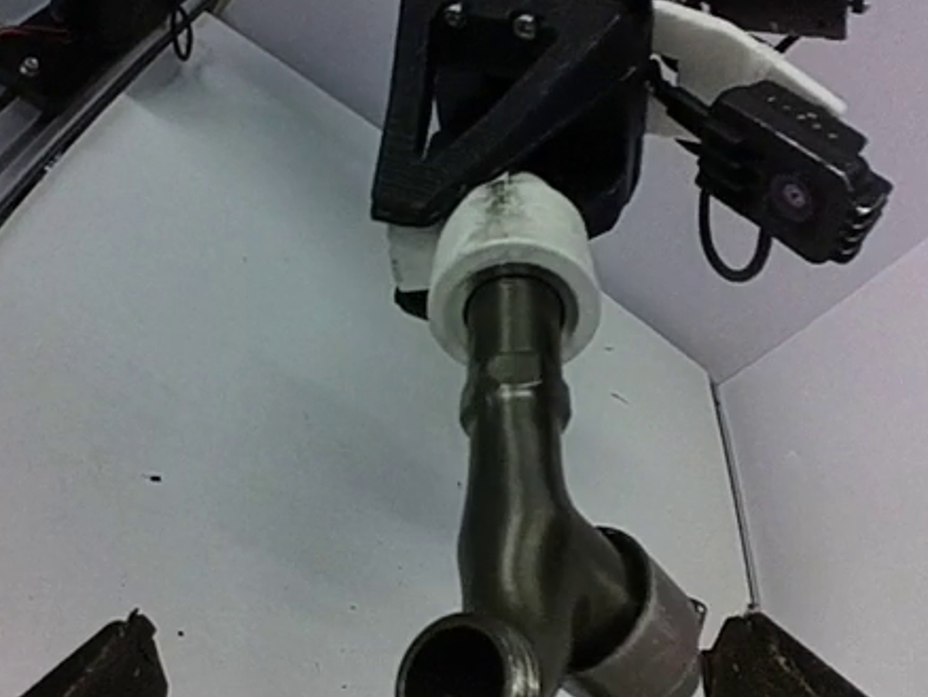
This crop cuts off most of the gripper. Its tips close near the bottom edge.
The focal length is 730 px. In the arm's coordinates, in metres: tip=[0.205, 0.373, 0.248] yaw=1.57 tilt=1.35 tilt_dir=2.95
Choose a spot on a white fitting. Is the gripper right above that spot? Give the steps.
White fitting: pixel (513, 223)
Spot straight below the gripper: (450, 664)
Offset right in the picture ≈ 0.005 m
Offset up in the picture ≈ 0.087 m
Picture right, in the arm's axes = (cos(yaw), sin(yaw)) = (cos(1.57), sin(1.57)) = (0.001, 1.000)
Picture up, in the arm's axes = (-sin(yaw), cos(yaw)) = (-1.000, 0.001)
Move = offset right × picture right + offset up × picture up = 0.005 × (0.001, 1.000) + 0.087 × (-1.000, 0.001) = (-0.087, 0.005) m
Target = tip + move = (0.205, 0.373) + (-0.087, 0.005) = (0.118, 0.378) m
Length of the move = √((-0.087)² + 0.005²) = 0.087 m
Lined up (within 0.02 m)? 0.087 ≥ 0.02, so no
